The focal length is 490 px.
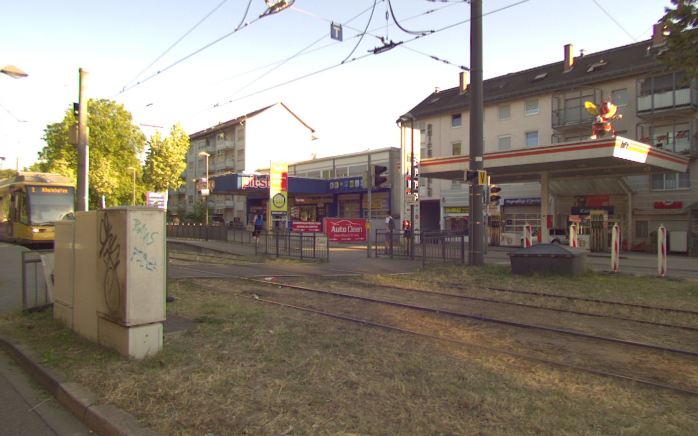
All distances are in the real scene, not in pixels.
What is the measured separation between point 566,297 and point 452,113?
38.2 metres

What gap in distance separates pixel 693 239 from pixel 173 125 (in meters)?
31.5

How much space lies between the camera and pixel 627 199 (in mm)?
34084

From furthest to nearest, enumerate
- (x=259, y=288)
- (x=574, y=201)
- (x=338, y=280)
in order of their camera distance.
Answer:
(x=574, y=201)
(x=338, y=280)
(x=259, y=288)

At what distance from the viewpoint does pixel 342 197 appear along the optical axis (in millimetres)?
55851

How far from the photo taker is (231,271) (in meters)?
13.4

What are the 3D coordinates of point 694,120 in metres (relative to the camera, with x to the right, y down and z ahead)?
(21.91, -5.97, 31.12)

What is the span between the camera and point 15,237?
21.8 meters

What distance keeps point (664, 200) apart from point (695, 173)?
7.73 ft

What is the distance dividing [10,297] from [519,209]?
123 ft

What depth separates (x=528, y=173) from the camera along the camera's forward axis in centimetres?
3048

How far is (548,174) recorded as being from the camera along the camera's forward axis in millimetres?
29792

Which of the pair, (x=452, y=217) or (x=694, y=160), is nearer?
(x=694, y=160)

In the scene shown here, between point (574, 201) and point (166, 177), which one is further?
point (574, 201)

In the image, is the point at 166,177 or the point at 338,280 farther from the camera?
the point at 166,177

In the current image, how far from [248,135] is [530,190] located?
41.9 meters

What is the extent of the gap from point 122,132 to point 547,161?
2199 inches

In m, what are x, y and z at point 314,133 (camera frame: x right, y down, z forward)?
(-5.34, -12.60, 75.90)

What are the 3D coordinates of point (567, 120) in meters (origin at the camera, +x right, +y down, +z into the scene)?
(16.60, -7.18, 37.41)

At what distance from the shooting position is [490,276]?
11.9m

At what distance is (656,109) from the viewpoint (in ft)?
109

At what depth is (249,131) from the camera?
226ft

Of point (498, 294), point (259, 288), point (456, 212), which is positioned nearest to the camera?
point (498, 294)
